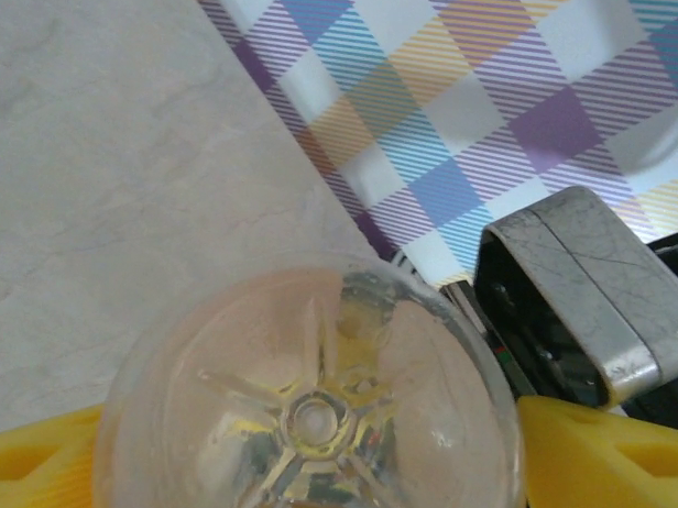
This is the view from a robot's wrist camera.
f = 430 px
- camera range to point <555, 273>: 9 cm
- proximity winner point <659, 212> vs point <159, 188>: point <159, 188>
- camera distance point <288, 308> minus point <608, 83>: -46 cm
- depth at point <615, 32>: 51 cm
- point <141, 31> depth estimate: 52 cm
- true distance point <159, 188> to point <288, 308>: 42 cm
